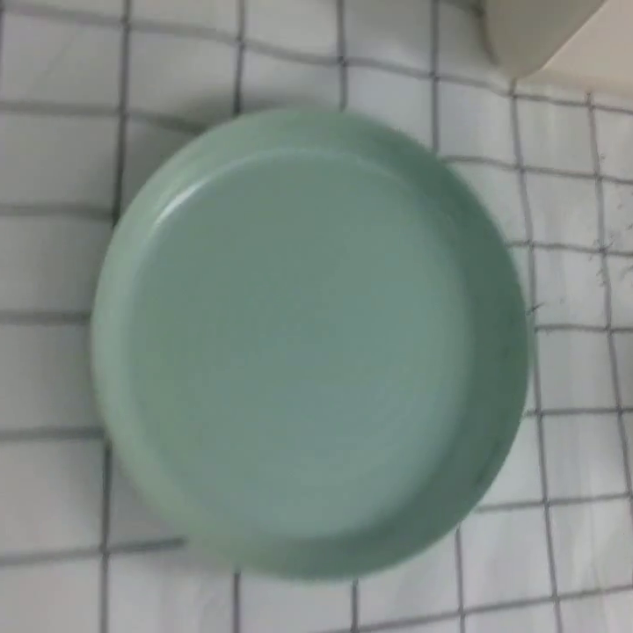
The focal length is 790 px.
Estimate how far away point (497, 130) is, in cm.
39.4
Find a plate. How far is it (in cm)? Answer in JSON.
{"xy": [309, 342], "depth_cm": 32.8}
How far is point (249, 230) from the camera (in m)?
0.326
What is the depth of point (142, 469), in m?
0.294
